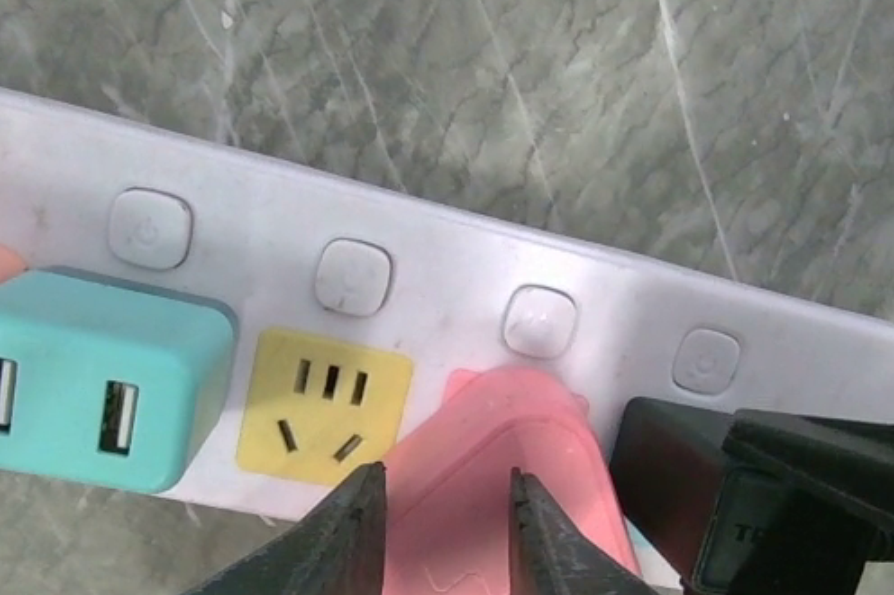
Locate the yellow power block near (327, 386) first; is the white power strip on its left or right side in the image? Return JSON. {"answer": "left"}
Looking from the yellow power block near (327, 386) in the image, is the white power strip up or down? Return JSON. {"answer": "up"}
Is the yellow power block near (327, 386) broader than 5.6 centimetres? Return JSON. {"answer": false}
